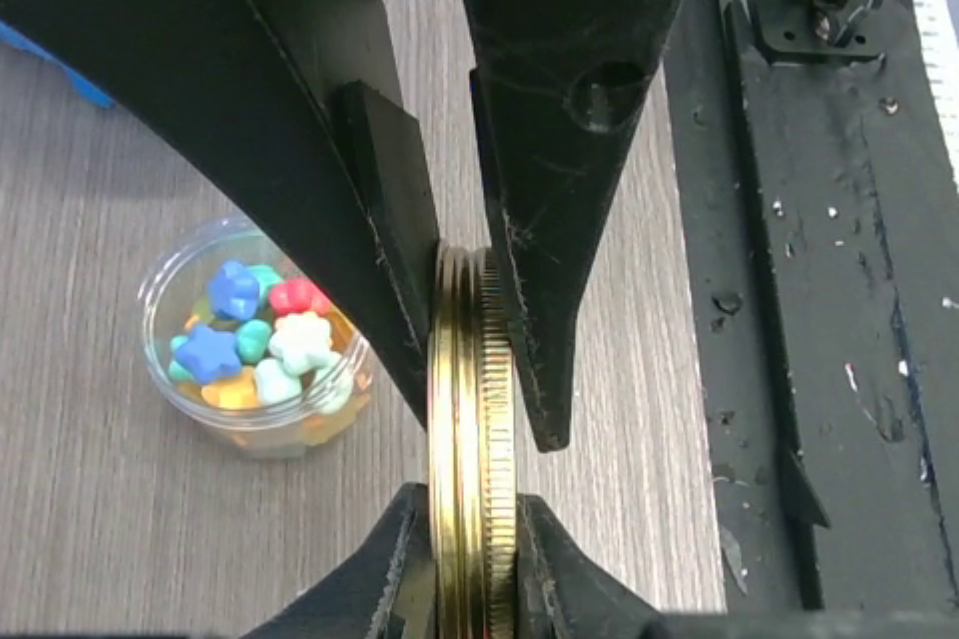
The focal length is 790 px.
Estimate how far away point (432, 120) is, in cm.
38.9
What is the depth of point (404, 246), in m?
0.105
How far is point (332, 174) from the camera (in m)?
0.088
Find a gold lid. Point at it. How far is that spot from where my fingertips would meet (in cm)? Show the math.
Where the fingertips would meet: pixel (475, 511), depth ≈ 14.9 cm
Gold lid: pixel (472, 432), depth ≈ 11.1 cm
Ahead = object depth - fingertip depth = 11.1 - 14.9 = -3.8 cm
Right of the fingertips ≈ 0.0 cm
Down from the fingertips ≈ -1.6 cm
Total distance = √(ahead² + right² + down²) = √((-3.8)² + 0.0² + (-1.6)²) = 4.1 cm
